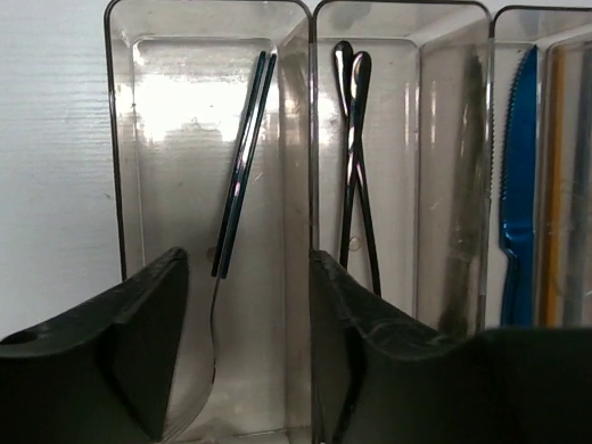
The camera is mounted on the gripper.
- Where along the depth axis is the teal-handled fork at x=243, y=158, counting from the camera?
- I'd estimate 23 cm.
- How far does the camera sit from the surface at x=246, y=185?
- Somewhere near 24 cm.
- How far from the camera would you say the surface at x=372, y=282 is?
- It's 26 cm away.
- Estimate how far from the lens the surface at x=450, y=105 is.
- Approximately 26 cm.
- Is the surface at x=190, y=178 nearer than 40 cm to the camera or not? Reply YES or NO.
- YES
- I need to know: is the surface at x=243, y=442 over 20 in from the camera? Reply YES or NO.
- NO
